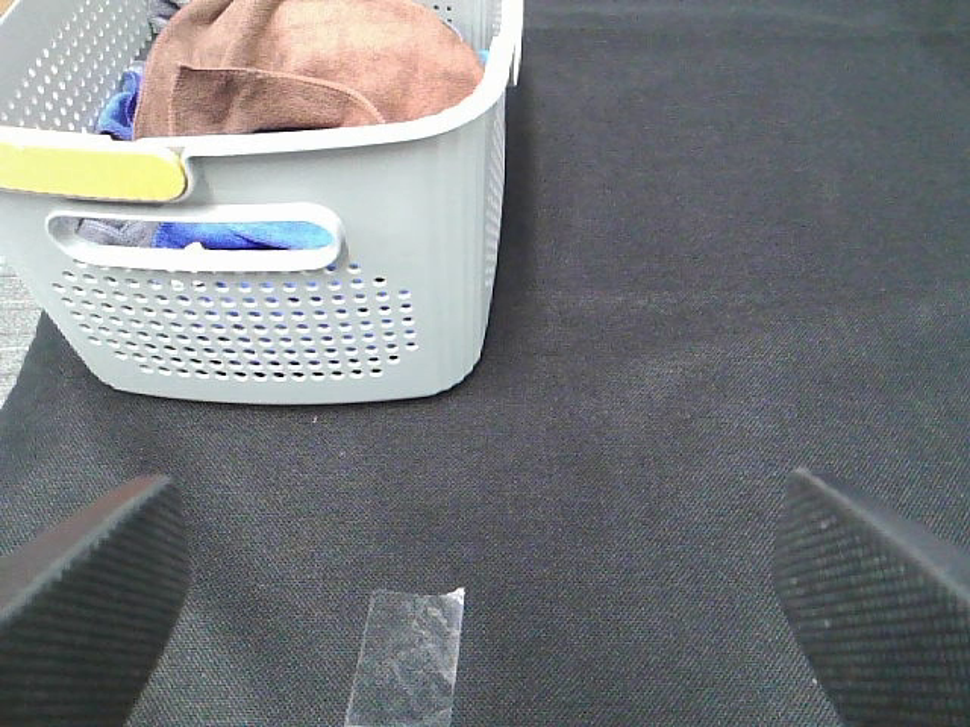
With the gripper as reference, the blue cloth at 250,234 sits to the left.
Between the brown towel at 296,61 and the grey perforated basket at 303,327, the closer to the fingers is the grey perforated basket.
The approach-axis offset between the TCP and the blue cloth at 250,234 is 0.28 metres.
